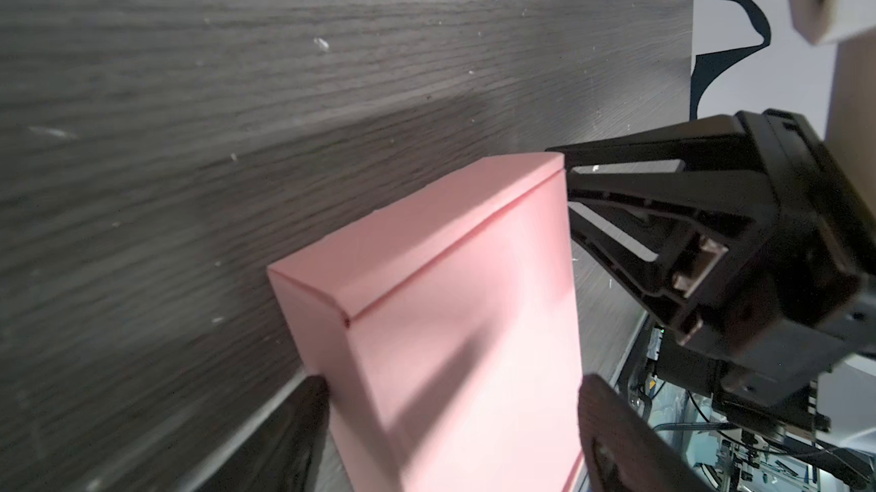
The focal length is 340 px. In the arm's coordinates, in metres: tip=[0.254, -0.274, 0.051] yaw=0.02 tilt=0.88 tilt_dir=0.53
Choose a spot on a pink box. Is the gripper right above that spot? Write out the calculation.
Pink box: at (428, 299)
Where the gripper would land: (446, 398)
Error right in the picture ≈ -0.007 m
Error up in the picture ≈ 0.028 m
Picture right, in the arm's axes = (cos(yaw), sin(yaw)) = (cos(0.02), sin(0.02)) = (1.000, 0.020)
Picture up, in the arm's axes = (-sin(yaw), cos(yaw)) = (-0.020, 1.000)
Move = error right × picture right + error up × picture up = -0.007 × (1.000, 0.020) + 0.028 × (-0.020, 1.000) = (-0.008, 0.028) m
Goal = tip + move = (0.254, -0.274) + (-0.008, 0.028) = (0.246, -0.246) m
Distance to move = √((-0.008)² + 0.028²) = 0.029 m
Lined up (within 0.02 m)? 0.029 ≥ 0.02, so no
